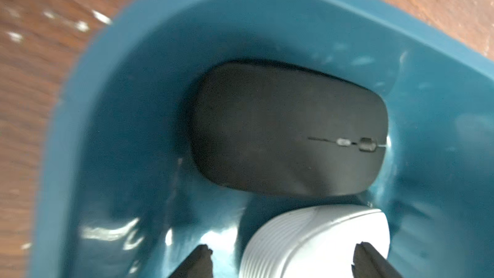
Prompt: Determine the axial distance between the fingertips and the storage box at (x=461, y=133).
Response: Still 2.7 centimeters.

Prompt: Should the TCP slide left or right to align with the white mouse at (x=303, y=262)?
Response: Right, I think.

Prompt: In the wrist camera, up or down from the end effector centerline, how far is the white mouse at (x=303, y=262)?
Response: Around 0.2 centimeters down, I think.

